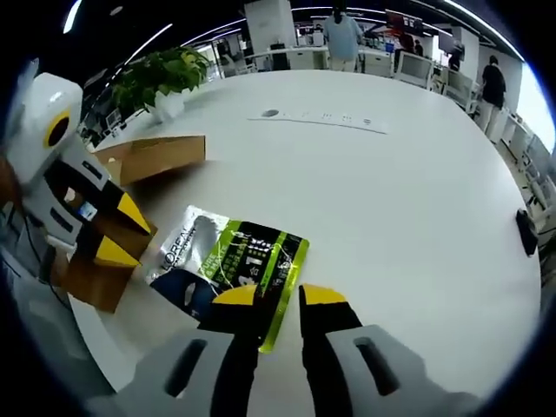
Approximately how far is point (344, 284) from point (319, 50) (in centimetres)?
322.2

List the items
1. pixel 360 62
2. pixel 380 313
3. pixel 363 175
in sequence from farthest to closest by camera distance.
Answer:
1. pixel 360 62
2. pixel 363 175
3. pixel 380 313

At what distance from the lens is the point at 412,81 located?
50.41 inches

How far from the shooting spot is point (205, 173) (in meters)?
0.274

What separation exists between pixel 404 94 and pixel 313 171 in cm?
54.5

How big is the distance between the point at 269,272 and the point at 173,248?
0.121m

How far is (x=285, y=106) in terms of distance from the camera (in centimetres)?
39.6

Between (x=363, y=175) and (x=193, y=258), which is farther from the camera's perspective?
(x=363, y=175)

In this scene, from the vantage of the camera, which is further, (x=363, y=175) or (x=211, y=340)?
(x=363, y=175)

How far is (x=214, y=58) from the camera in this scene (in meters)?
4.076

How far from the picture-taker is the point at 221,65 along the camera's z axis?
13.662 feet

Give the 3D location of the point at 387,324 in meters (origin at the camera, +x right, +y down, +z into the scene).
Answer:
(0.094, 0.103, 0.113)

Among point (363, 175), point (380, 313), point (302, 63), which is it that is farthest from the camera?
point (302, 63)

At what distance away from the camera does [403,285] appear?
0.131m

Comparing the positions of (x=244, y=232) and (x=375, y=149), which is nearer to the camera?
(x=244, y=232)

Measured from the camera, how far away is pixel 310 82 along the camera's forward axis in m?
0.532

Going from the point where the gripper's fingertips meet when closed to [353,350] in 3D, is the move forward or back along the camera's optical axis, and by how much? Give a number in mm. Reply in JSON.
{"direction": "back", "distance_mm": 83}

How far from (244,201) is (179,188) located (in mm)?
127

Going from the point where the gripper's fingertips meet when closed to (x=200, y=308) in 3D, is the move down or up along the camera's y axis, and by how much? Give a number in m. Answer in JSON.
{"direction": "down", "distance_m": 0.043}

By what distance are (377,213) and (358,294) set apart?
9.4cm

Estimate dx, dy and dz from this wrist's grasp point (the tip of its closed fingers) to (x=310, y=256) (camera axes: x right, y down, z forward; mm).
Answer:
(19, -7, 40)

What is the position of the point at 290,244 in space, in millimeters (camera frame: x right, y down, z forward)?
(11, 37, 172)

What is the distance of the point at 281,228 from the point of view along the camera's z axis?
0.627 feet

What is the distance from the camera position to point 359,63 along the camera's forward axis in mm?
1822

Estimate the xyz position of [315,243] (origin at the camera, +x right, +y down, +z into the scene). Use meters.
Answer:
(0.036, 0.037, 0.175)

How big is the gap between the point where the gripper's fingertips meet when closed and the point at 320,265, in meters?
0.042

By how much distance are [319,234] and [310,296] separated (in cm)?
10.1
